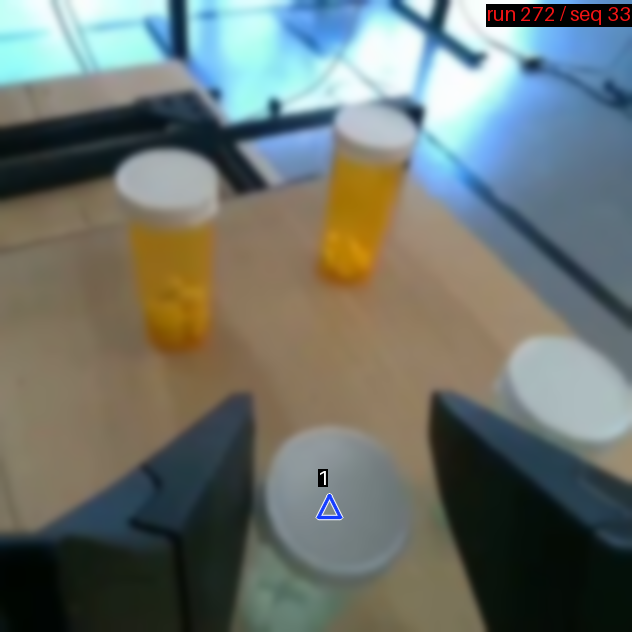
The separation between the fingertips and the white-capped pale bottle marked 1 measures 2 centimeters.
